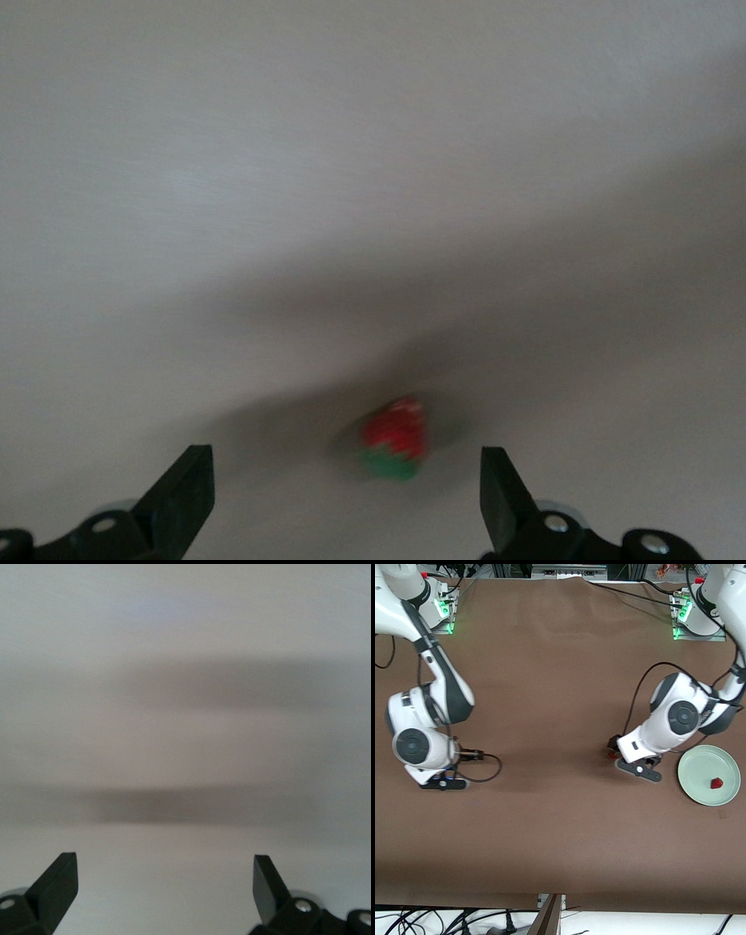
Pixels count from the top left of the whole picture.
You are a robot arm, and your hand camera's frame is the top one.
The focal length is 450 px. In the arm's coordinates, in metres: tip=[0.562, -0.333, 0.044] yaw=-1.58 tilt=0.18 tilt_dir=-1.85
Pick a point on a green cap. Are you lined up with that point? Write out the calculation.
Green cap: at (395, 439)
Going straight down, the gripper lands at: (337, 403)
Offset right in the picture ≈ 0.024 m
Offset up in the picture ≈ -0.011 m
Picture right, in the arm's axes = (cos(yaw), sin(yaw)) = (cos(-1.58), sin(-1.58)) = (-0.009, -1.000)
Picture up, in the arm's axes = (-sin(yaw), cos(yaw)) = (1.000, -0.009)
Move = offset right × picture right + offset up × picture up = 0.024 × (-0.009, -1.000) + (-0.011) × (1.000, -0.009) = (-0.011, -0.024) m
Target = tip + move = (0.562, -0.333) + (-0.011, -0.024) = (0.551, -0.357) m
Length of the move = √((-0.011)² + (-0.024)²) = 0.026 m
Lined up (within 0.02 m)? 0.026 ≥ 0.02, so no
